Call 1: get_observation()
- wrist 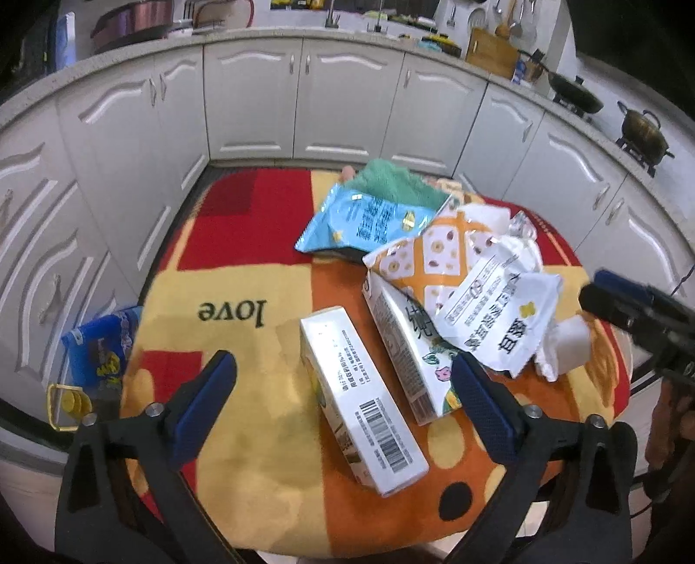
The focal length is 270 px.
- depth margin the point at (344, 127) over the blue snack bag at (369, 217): 93.9 cm
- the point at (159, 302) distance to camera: 19.0 cm
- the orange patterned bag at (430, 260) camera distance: 16.5 cm
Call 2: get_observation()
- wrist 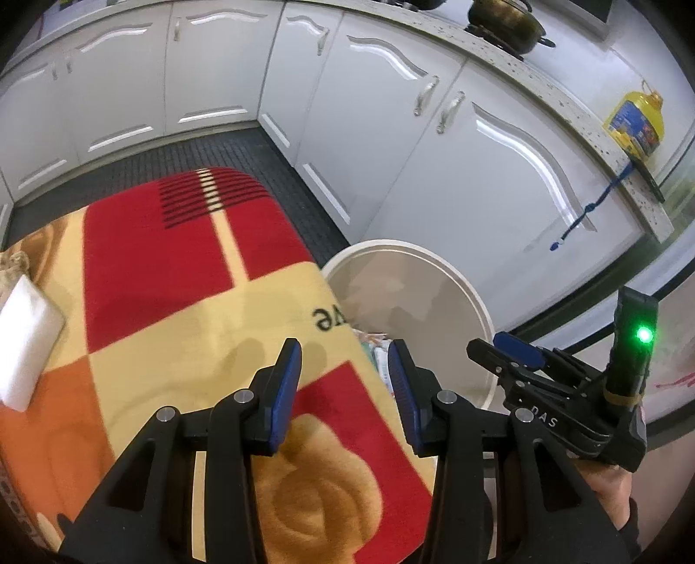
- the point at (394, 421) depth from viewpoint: 17.0 cm
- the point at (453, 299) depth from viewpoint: 38.5 cm
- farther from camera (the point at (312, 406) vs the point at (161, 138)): The point at (161, 138)
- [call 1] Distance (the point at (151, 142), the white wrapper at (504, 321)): 99.1 cm
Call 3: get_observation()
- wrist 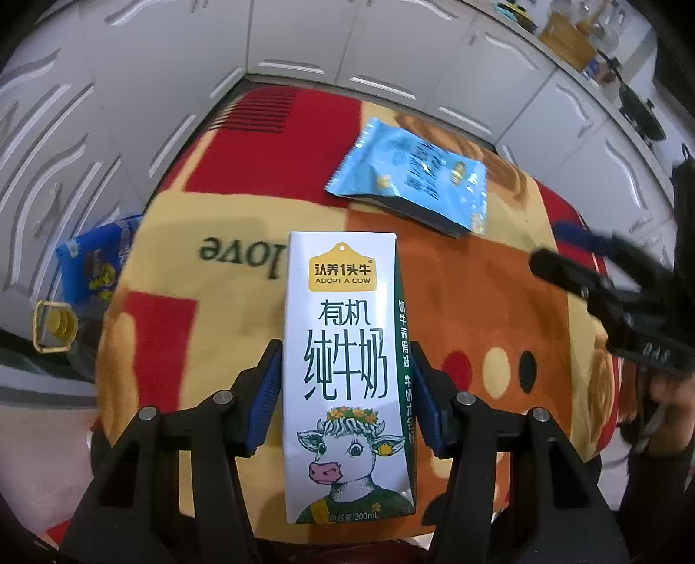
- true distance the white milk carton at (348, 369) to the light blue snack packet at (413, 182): 13.5 cm
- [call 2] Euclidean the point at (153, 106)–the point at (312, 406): 128.0 cm
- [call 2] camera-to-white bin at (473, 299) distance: 36.1 cm
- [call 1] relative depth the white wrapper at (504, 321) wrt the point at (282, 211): -12.5 cm
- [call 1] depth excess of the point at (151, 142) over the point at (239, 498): 49.5 cm
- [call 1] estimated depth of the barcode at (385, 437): 11.2 cm
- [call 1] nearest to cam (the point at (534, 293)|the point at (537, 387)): The point at (534, 293)
